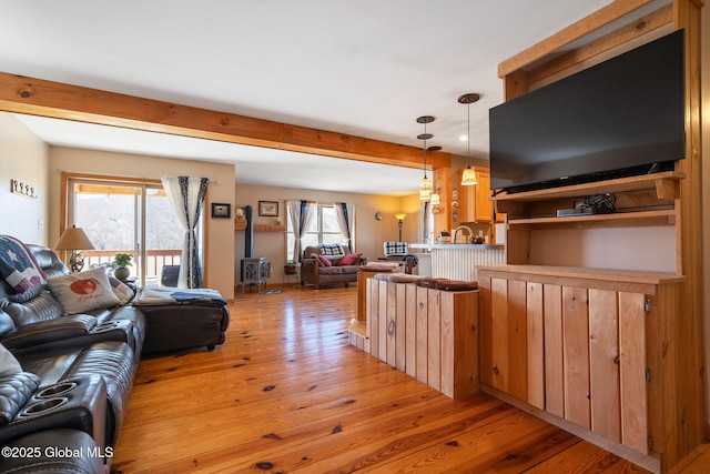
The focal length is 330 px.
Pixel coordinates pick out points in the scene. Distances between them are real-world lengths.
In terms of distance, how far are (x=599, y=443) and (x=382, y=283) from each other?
1684mm

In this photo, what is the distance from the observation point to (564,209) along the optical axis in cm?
222

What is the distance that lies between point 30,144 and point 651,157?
5.75 metres

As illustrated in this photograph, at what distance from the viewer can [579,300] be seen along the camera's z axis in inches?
67.2

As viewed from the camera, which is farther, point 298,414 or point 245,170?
point 245,170

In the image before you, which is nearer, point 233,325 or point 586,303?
point 586,303

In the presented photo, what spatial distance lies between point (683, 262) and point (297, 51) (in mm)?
2552

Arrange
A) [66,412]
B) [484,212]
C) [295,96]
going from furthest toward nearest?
[484,212], [295,96], [66,412]

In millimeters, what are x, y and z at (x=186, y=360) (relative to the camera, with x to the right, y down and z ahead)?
(-1473, 1079, 2926)

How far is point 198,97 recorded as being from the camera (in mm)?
3133

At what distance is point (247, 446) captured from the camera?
66.0 inches

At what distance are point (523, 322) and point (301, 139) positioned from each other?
9.88ft

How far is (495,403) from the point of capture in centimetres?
213

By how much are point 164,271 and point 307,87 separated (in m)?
4.15

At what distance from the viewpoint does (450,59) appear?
8.04 ft

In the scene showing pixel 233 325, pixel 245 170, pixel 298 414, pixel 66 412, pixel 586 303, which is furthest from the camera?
pixel 245 170

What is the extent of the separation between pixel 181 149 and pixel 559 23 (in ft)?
15.1

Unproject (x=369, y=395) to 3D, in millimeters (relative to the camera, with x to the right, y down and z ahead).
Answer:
(100, 1056, 2223)

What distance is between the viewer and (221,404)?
2.12 m

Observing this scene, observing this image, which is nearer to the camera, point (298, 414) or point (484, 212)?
point (298, 414)

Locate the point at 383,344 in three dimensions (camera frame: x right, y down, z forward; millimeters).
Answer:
(243, 925, 2871)

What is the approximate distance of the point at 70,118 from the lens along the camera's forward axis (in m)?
3.09

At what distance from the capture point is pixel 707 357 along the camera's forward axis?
5.50 ft
